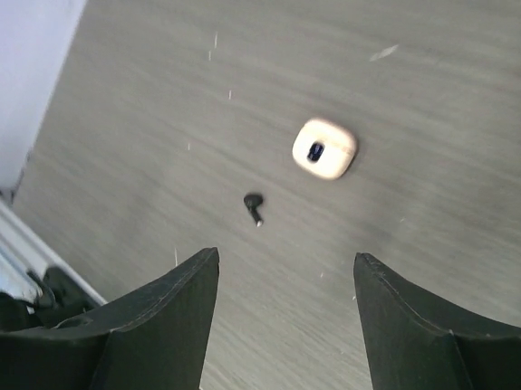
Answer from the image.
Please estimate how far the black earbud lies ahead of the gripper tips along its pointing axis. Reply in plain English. Looking down the gripper's axis, the fingertips are behind the black earbud by 150 millimeters.
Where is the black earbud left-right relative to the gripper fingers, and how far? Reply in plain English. The left/right displacement of the black earbud relative to the tool tip is 35 millimeters left.
